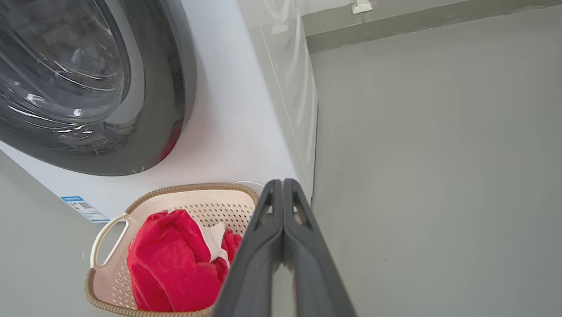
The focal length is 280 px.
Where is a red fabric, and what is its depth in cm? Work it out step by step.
Location: (176, 278)
Edges: (129, 270), (210, 255)
Span in pixels = sqrt((210 - 129)^2 + (270 - 255)^2) = 82 px
Real span ≈ 12.1 cm
Distance = focal length * real span / span in pixels = 280 * 12.1 / 82 = 41.3 cm
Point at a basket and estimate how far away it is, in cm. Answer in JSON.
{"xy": [217, 203], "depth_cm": 55.9}
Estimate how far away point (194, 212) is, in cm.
59.1
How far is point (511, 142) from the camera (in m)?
0.566
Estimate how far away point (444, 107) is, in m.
0.702
